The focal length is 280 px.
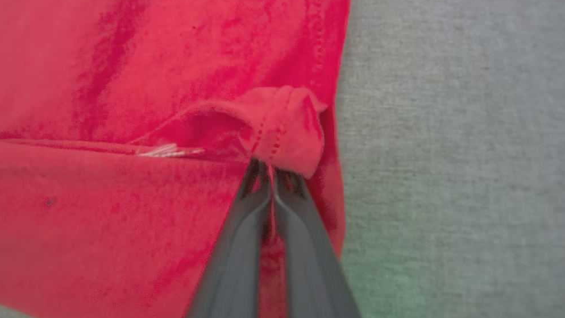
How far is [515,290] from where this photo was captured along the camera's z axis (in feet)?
0.33

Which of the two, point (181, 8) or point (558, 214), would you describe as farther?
point (181, 8)

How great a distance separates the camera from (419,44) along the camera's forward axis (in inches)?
4.69

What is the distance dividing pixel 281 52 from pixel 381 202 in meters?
0.07

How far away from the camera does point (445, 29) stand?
0.396 feet

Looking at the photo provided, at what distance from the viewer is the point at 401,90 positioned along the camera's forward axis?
0.375 ft

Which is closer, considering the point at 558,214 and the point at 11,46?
the point at 558,214

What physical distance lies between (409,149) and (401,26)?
57mm

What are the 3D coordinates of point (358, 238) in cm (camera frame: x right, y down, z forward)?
(2.7, 2.9, 10.4)

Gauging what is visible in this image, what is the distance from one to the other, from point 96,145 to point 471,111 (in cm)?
15.6

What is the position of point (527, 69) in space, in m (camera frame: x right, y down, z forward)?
(0.103, -0.038, 0.115)

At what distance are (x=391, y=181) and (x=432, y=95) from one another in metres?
0.04

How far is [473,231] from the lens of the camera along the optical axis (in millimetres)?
103

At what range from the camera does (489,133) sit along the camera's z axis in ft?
0.36

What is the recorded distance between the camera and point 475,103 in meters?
0.11

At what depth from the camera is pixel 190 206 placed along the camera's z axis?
4.29 inches

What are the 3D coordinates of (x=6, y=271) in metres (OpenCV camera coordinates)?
(-0.116, 0.048, 0.110)

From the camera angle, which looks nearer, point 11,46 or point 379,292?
point 379,292

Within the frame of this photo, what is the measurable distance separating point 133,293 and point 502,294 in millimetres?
133

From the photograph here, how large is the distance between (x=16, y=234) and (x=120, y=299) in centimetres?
5.4

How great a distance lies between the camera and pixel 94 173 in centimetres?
11.1
